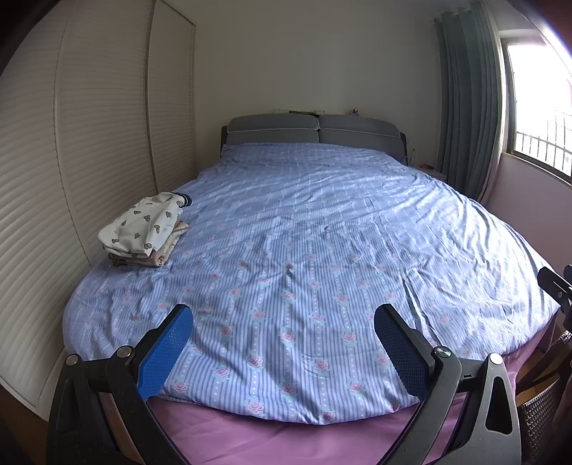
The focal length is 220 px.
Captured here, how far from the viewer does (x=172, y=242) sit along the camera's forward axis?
1.842 feet

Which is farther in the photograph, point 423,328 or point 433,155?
point 433,155

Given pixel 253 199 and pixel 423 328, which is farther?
pixel 253 199

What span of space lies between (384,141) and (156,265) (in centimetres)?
218.2

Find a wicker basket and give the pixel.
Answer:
[536,415]

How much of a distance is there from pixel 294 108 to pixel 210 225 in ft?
6.531

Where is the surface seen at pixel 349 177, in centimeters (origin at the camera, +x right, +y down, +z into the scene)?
(34.6, -34.2, 107.0)

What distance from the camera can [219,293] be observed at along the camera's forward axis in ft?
1.333

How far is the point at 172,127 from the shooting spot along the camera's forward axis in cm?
168.6

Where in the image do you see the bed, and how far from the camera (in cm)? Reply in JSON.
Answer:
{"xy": [322, 250], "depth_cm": 52.8}

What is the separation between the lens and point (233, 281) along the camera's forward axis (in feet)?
1.442

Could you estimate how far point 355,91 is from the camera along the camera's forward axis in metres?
1.881

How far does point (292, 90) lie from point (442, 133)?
1.826m

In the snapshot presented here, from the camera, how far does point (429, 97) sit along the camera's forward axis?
5.772 feet

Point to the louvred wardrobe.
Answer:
(89, 143)

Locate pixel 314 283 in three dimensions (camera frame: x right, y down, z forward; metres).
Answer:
(0.065, 0.082, 0.439)

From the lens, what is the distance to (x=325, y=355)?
1.014ft

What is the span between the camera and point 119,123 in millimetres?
1010

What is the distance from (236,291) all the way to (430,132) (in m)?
2.847

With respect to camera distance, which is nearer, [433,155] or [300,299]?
[300,299]
